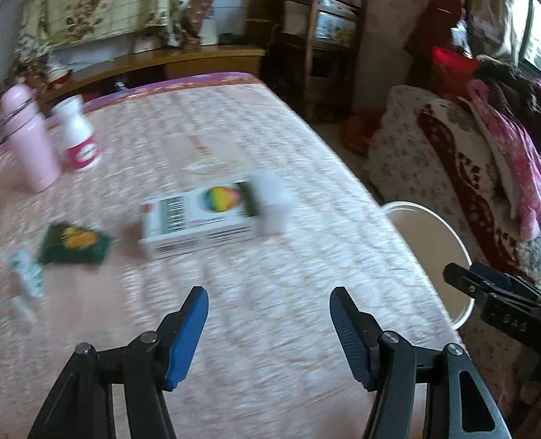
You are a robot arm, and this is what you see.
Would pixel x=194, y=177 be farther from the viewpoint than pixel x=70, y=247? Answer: yes
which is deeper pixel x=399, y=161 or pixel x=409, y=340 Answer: pixel x=399, y=161
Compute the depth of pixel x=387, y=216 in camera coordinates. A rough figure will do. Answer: approximately 0.42m
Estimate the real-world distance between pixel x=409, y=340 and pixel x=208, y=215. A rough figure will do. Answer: approximately 0.22m
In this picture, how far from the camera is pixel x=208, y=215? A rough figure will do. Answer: approximately 0.20m
